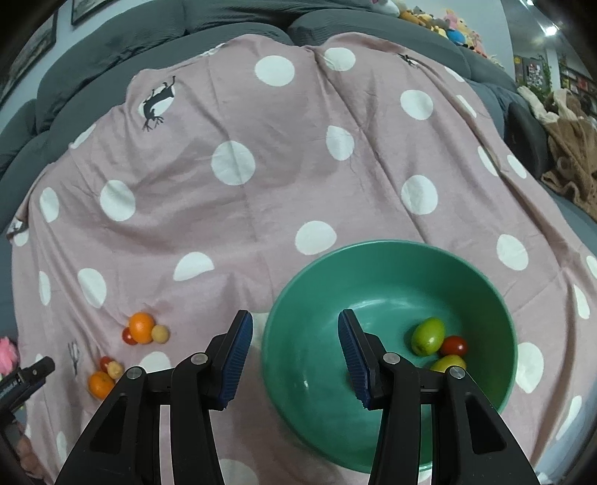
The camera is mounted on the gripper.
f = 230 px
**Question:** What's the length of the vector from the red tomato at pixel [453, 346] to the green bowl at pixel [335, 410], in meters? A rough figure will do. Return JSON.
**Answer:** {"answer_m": 0.13}

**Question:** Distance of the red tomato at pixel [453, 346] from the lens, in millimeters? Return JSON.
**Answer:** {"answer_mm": 171}

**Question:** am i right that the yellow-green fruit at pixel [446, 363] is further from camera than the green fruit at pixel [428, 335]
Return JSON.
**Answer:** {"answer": false}

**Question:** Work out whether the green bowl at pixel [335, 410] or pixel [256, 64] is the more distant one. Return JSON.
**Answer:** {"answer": "pixel [256, 64]"}

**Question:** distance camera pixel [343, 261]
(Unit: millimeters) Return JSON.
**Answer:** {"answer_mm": 223}

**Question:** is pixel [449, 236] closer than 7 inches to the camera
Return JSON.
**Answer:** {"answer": false}

